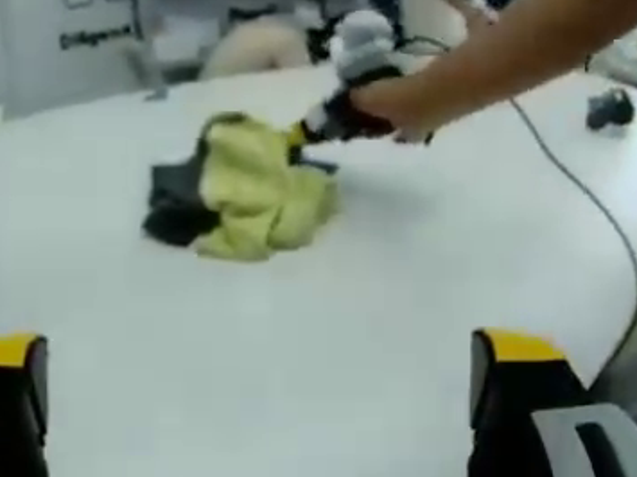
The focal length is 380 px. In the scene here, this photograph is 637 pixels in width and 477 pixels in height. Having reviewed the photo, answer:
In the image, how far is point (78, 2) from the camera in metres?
1.84

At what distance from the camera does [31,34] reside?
1.75 metres

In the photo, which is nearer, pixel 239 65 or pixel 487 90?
pixel 487 90

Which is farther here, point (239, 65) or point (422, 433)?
point (239, 65)

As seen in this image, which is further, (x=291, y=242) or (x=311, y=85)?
(x=311, y=85)

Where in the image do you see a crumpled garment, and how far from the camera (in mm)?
(244, 201), 374 mm

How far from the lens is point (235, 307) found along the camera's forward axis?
11.94 inches

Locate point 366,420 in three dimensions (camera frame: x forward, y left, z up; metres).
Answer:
(0.222, -0.034, -0.116)

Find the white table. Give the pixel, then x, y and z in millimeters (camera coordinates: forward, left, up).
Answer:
[205,366], at (252, 75, -93)

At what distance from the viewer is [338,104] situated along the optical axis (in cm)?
41.4

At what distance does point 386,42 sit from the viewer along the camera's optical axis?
0.38 meters

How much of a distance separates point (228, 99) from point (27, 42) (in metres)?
2.15

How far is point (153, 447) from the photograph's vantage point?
0.19m

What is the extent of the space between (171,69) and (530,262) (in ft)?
7.50

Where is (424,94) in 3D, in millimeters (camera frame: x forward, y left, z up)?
(345, -108, 135)

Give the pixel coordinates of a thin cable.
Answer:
(598, 201)

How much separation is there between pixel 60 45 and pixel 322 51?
1.85 meters

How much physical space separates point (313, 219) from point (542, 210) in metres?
0.30

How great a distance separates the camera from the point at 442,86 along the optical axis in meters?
0.33

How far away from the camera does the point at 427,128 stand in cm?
37.7
